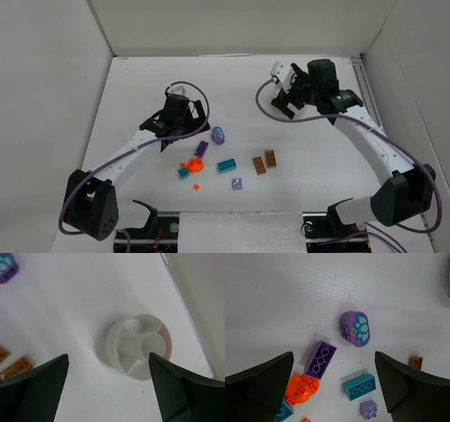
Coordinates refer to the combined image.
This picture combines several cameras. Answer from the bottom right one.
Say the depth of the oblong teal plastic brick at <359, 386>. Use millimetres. Roughly 277 mm.
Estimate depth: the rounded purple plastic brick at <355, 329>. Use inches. Maybe 9.1 in.
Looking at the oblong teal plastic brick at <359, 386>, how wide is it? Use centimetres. Something like 3.8 cm.
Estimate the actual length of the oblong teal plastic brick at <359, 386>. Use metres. I'd put the oblong teal plastic brick at <359, 386> at 0.067 m.
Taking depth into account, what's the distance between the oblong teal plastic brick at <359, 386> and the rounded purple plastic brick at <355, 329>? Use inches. Looks like 4.8 in.
